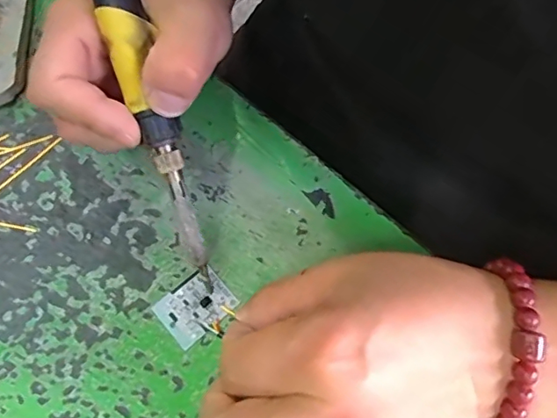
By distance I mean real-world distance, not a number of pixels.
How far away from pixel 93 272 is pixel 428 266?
5.91 inches

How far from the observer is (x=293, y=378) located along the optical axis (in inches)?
6.86

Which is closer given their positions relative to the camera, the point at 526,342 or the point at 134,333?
the point at 526,342

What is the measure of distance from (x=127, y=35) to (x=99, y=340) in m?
0.132

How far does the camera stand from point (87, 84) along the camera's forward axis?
7.75 inches

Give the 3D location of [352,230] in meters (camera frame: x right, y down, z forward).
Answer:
(0.036, 0.010, 0.256)

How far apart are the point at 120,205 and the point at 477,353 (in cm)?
17.2

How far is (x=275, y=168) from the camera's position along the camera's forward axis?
10.58 inches

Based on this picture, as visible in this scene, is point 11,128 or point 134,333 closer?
point 134,333

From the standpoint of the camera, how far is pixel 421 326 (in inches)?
7.15

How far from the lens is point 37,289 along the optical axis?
0.240 m

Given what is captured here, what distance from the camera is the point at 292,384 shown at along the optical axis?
0.174 metres

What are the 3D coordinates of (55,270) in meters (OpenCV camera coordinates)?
(-0.105, 0.029, 0.245)

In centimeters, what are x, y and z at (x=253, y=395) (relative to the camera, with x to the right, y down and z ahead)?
(-0.9, 6.5, 18.6)

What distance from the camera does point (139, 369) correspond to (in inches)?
8.99

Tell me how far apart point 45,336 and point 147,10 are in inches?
5.86

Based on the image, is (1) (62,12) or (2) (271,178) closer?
(1) (62,12)

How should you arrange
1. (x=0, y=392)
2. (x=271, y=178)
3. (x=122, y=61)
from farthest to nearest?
(x=271, y=178), (x=0, y=392), (x=122, y=61)

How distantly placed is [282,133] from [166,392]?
138 millimetres

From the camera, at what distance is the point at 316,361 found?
0.562 ft

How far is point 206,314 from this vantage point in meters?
0.237

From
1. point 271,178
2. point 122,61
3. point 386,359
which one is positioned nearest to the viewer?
point 386,359

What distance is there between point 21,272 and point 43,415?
6.5 cm
